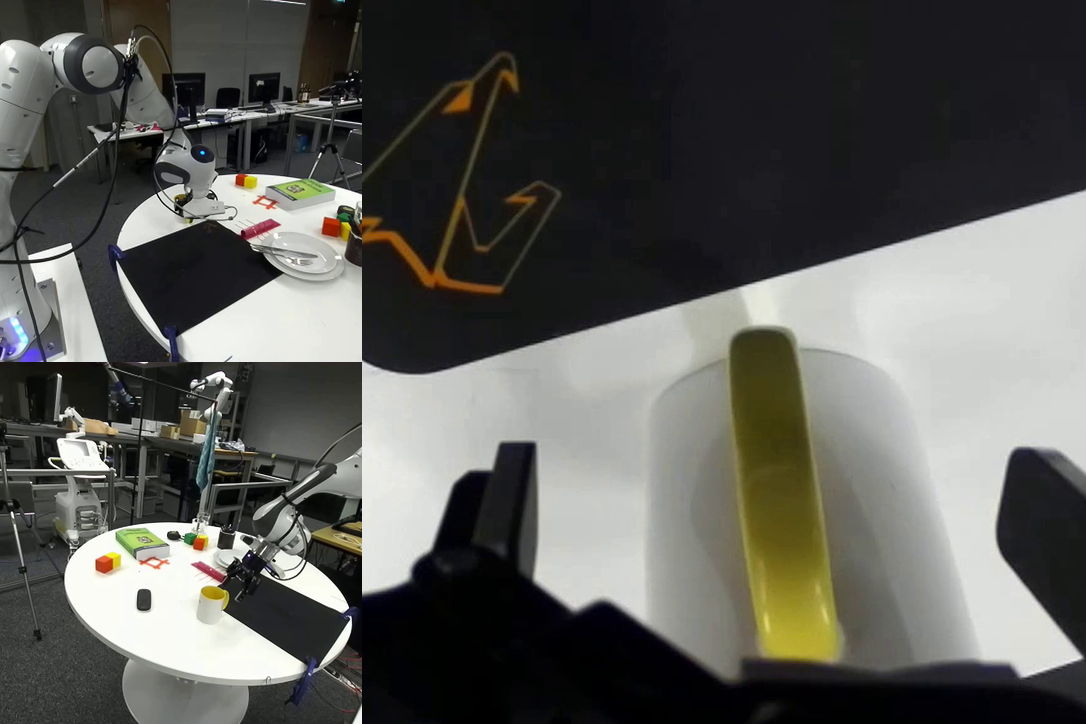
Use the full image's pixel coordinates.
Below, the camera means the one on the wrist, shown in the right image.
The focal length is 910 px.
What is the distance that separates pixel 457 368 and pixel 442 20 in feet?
0.338

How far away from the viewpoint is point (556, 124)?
182mm

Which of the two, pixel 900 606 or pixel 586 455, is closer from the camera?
pixel 900 606

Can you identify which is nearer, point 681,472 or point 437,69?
point 437,69

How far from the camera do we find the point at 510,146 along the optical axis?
185 mm

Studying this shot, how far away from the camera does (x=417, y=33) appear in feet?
0.540

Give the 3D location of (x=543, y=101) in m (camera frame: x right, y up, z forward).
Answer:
(-0.036, 0.052, 0.178)

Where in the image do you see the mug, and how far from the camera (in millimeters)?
(688, 493), 217 millimeters

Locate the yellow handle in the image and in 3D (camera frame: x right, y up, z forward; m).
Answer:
(779, 479), at (0.010, -0.023, 0.175)

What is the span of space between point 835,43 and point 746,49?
0.054ft

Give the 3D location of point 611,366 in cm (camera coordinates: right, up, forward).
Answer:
(-3.1, -0.1, 24.4)

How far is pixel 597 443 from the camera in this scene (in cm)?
27.1

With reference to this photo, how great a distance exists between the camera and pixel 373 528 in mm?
304

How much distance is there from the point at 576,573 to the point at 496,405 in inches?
4.09

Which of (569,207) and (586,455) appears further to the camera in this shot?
(586,455)

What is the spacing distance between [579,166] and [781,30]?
0.049m

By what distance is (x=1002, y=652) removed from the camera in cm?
39.8

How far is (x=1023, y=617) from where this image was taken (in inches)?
14.72

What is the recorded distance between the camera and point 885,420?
23.6 centimetres
